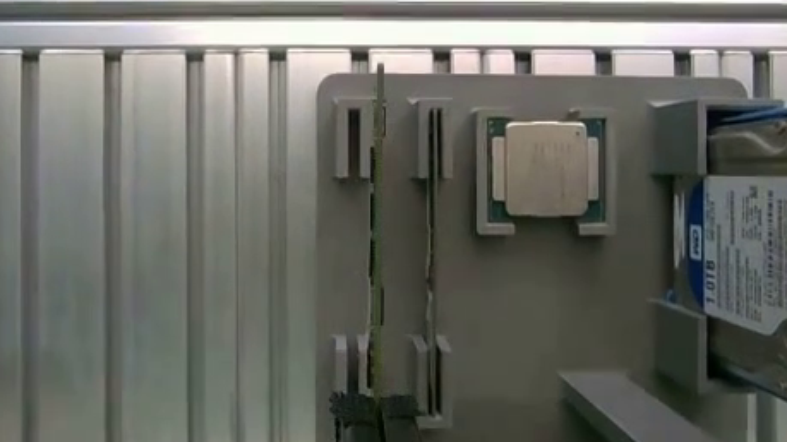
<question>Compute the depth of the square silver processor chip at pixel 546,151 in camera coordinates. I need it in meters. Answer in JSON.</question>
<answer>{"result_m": 0.308}</answer>
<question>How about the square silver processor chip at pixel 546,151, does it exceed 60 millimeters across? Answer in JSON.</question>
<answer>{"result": false}</answer>
